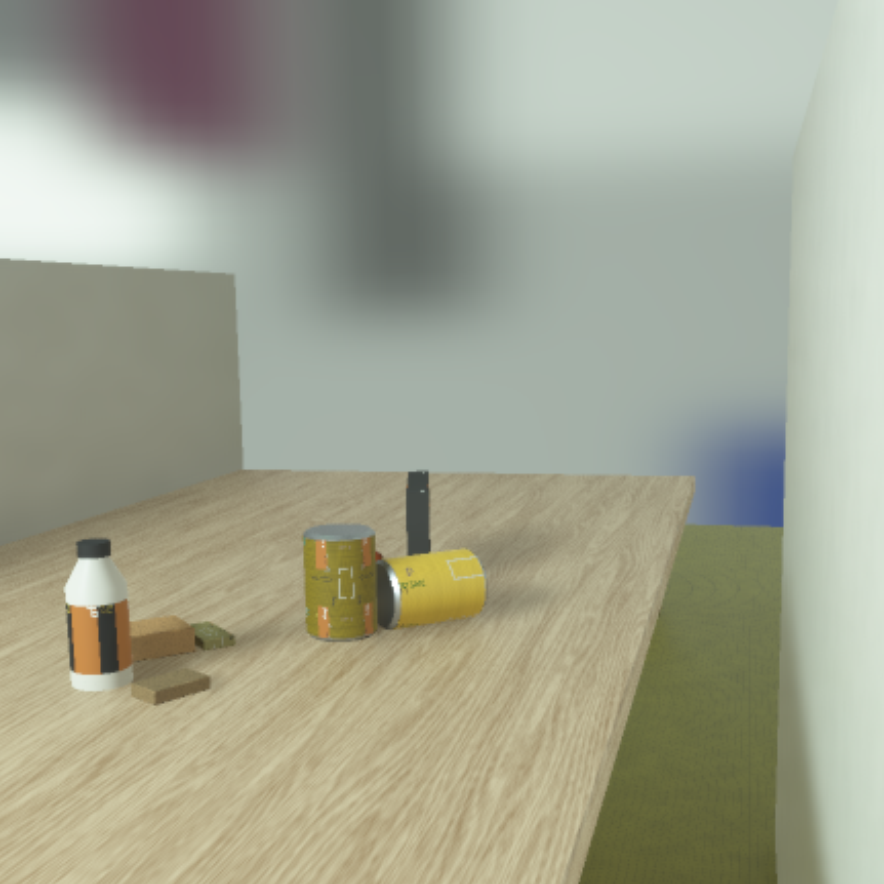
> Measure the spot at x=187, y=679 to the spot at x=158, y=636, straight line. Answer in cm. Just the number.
12.2
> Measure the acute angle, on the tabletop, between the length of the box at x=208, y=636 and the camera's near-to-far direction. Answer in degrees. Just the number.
34
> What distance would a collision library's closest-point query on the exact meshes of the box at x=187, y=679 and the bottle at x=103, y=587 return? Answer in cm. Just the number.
3.1
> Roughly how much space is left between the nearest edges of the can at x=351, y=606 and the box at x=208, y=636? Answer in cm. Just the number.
7.5
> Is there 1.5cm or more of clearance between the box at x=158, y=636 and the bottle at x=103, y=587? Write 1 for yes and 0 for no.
1
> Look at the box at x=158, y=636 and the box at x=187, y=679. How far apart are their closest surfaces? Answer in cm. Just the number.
8.5
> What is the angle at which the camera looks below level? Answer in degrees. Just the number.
6
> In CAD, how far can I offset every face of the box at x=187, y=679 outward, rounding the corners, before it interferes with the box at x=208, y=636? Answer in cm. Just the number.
9.5
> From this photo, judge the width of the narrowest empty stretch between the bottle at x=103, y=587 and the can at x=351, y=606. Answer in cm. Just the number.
19.5
